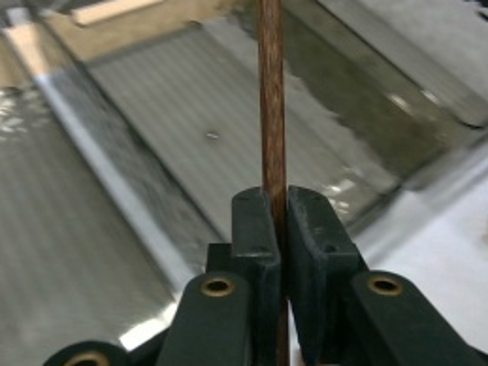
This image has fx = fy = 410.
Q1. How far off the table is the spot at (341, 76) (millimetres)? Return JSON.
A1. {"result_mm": 59}

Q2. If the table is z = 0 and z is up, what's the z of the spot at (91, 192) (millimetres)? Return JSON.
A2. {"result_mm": 0}

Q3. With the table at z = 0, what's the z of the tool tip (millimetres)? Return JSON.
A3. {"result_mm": 151}

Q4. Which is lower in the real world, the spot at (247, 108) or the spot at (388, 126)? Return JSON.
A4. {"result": "spot at (247, 108)"}

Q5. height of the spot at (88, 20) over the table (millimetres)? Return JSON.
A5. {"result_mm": 32}

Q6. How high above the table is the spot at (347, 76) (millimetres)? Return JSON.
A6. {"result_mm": 64}

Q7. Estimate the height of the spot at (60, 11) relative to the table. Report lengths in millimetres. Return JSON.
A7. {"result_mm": 47}

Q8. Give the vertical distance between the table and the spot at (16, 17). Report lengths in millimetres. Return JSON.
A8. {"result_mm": 60}

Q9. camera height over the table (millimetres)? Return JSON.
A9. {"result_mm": 247}

